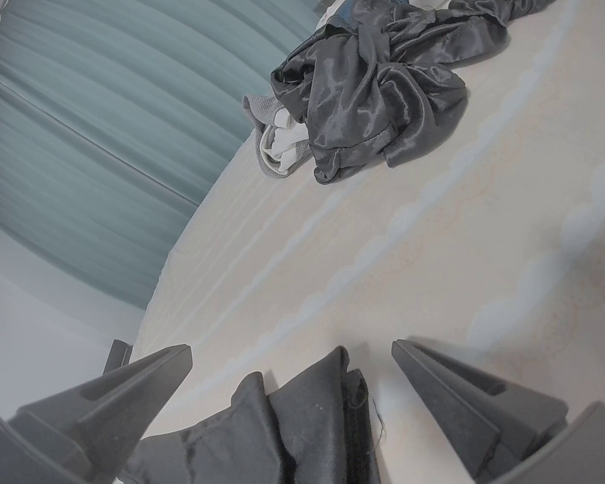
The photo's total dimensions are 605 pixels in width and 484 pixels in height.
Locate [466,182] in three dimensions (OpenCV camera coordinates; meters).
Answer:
(0.095, -0.034, 0.108)

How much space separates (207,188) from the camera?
152.1 cm

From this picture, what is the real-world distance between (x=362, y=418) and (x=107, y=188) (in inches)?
79.66

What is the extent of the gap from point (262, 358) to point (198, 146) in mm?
1536

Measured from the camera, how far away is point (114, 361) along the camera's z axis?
1545 mm

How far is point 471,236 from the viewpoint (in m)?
0.096

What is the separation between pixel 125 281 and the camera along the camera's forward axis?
6.116 feet

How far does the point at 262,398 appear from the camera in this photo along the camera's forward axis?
132mm

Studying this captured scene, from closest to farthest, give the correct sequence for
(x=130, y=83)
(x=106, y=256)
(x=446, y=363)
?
(x=446, y=363) → (x=130, y=83) → (x=106, y=256)

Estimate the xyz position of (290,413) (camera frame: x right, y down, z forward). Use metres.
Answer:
(-0.005, 0.102, 0.111)

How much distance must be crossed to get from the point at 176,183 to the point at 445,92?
5.579 ft

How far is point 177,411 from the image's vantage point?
235 millimetres

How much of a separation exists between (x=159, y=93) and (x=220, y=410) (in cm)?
164.0

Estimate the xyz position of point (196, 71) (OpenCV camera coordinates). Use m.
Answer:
(-0.637, -1.056, 1.047)

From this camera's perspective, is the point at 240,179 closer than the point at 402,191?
No

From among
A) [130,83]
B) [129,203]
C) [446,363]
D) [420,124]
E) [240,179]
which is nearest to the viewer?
[446,363]

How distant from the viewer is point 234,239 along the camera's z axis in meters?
0.365

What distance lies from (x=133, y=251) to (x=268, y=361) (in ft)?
7.058

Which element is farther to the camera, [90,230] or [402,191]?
[90,230]

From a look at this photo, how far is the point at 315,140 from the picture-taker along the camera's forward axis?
0.203m

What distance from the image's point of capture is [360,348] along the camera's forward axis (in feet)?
0.376

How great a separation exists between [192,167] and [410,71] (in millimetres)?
1587

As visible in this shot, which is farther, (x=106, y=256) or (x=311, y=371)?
(x=106, y=256)
